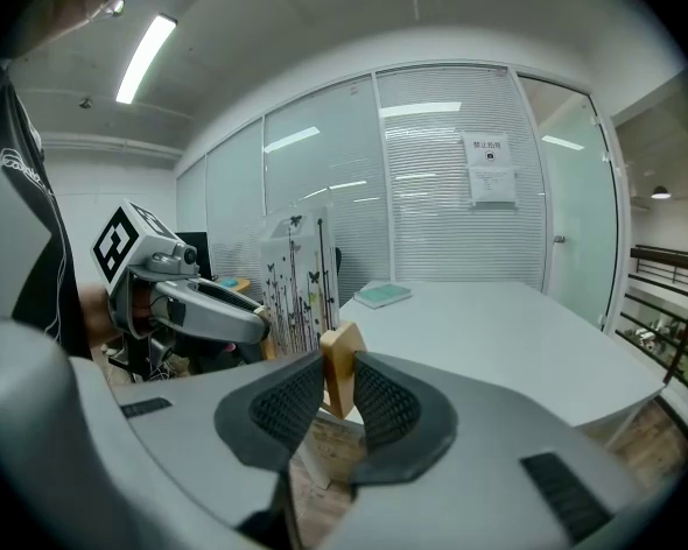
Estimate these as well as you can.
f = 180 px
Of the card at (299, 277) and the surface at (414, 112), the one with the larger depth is the surface at (414, 112).
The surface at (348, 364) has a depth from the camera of 11 cm.
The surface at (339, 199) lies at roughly 122 cm from the camera.
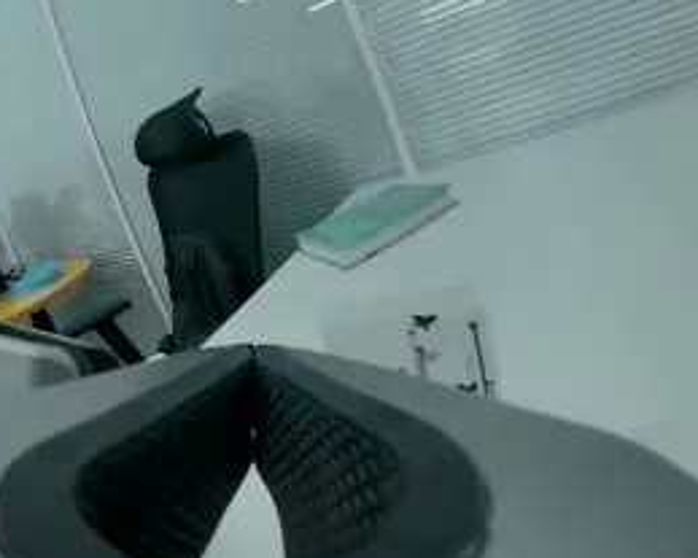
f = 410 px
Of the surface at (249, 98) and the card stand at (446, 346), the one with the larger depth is the surface at (249, 98).
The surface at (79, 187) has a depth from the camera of 143 cm.
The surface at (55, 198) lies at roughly 152 cm from the camera.
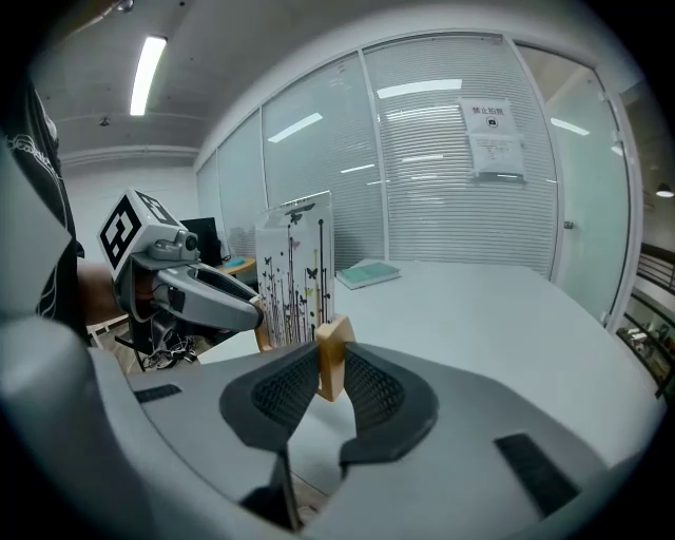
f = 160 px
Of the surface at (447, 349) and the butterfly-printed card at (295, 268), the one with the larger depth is the surface at (447, 349).
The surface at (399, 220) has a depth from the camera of 92 cm.
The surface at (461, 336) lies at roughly 29 cm from the camera.
